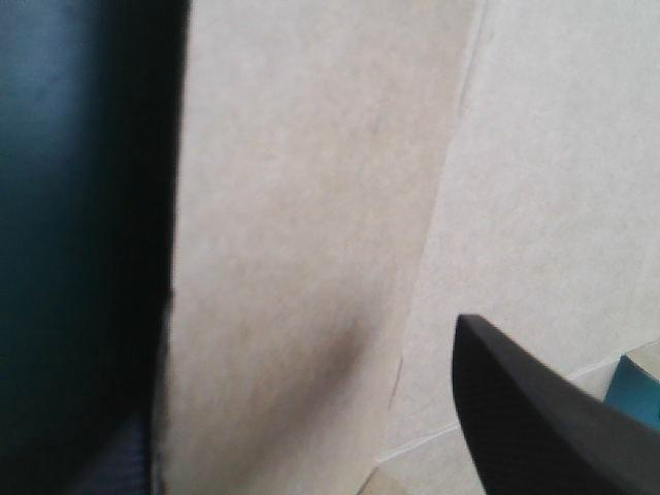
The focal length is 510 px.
closest between the point at column 520, row 367 and the point at column 467, row 282 = the point at column 520, row 367
the point at column 493, row 207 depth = 16.8 centimetres
the point at column 477, row 88 range from camera = 14.5 centimetres
the point at column 388, row 388 vs the point at column 621, row 458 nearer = the point at column 621, row 458
measured depth of the point at column 42, row 452 = 7.0 centimetres
Euclidean distance the point at column 388, row 388 to the point at column 621, row 458 = 10.4 centimetres
